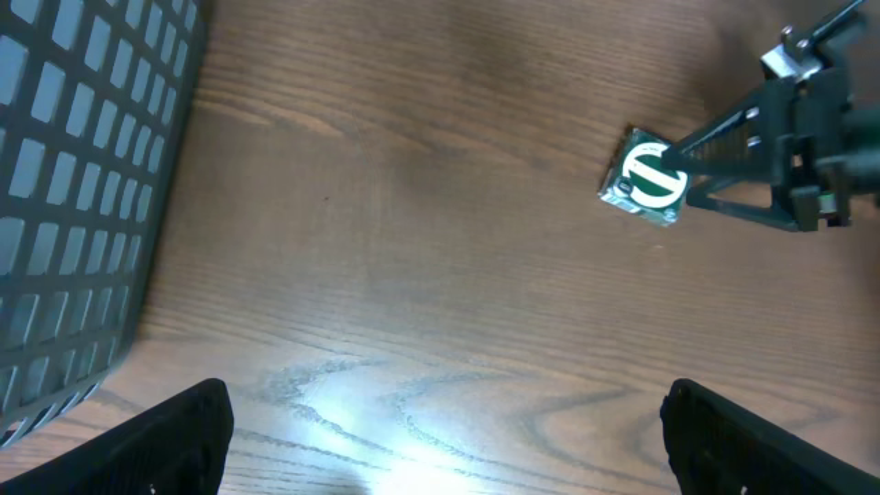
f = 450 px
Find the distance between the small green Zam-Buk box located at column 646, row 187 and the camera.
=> 37.6 cm
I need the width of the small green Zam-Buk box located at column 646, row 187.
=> 6.3 cm
